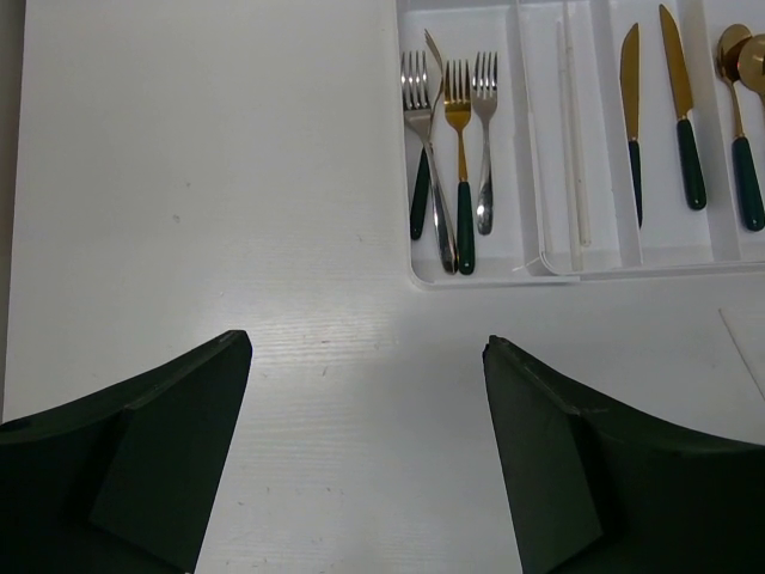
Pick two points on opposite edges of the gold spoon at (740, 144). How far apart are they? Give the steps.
True size ≈ 18.2 cm
Opposite edges: (732, 25), (747, 228)
Size in pixels = √((747 − 732)² + (228 − 25)²) = 204 px
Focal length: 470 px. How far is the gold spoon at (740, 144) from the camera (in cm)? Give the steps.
Depth = focal length × true size / size in pixels = 470 × 18.2 / 204 = 41.9 cm
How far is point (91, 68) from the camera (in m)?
0.445
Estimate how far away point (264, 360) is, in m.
0.412
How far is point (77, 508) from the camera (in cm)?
6.8
